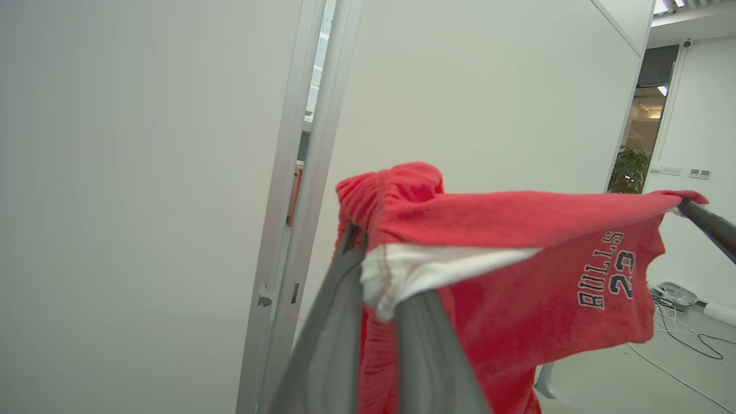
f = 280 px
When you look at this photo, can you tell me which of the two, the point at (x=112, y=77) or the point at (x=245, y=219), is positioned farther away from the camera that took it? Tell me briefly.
the point at (x=245, y=219)
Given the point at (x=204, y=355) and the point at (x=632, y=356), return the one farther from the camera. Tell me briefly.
The point at (x=632, y=356) is further.
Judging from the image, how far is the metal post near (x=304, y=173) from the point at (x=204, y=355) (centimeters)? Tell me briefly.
That's roughly 31.3 cm.
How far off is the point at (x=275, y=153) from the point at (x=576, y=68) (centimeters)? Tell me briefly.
approx 77.2 cm
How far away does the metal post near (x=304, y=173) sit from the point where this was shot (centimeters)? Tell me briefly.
Somewhere near 43.2 cm.
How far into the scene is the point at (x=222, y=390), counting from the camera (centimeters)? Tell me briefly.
The camera is 43.7 cm from the point at (x=222, y=390).
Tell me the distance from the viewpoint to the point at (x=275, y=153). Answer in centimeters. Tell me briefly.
I'd say 40.2 cm.
